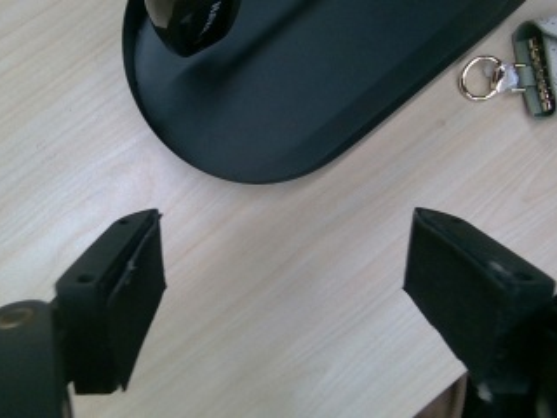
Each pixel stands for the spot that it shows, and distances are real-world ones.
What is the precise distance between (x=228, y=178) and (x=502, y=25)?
0.21 meters

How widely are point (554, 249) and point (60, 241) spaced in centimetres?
33.8

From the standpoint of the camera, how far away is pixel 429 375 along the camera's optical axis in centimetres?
27.3

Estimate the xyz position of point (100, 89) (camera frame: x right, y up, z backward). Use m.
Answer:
(-0.110, 0.074, -0.225)

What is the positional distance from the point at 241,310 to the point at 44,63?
19.7cm

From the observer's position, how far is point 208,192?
9.44 inches

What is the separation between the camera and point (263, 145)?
244 mm

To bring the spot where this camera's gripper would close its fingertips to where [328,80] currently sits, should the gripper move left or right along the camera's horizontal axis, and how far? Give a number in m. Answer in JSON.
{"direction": "right", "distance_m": 0.031}

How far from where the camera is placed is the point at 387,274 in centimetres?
26.4

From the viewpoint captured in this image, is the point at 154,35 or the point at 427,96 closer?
the point at 154,35

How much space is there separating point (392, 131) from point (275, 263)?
0.12m

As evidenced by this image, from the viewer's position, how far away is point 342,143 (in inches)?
9.81

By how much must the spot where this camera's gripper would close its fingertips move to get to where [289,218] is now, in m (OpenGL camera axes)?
(0.006, 0.001, -0.136)

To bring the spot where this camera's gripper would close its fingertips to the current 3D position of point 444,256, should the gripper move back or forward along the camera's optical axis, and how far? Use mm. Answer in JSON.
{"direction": "back", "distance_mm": 27}

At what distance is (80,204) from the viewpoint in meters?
0.23

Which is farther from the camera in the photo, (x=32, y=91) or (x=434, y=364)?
(x=434, y=364)

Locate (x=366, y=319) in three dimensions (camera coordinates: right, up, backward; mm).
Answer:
(59, -76, -263)

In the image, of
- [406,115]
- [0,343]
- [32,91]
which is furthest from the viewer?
[406,115]

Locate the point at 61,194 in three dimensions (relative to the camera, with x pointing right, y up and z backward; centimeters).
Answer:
(-13.5, 0.9, -22.4)

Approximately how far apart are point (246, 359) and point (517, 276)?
0.21 metres

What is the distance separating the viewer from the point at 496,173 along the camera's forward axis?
0.27 m

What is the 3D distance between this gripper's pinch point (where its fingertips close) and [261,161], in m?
0.14

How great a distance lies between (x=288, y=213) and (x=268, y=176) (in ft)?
0.09

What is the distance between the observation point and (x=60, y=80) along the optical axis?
0.723 feet

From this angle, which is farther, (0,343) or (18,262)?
(18,262)

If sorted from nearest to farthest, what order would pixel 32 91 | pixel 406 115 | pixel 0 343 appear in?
pixel 0 343, pixel 32 91, pixel 406 115

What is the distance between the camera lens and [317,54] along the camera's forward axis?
9.68 inches
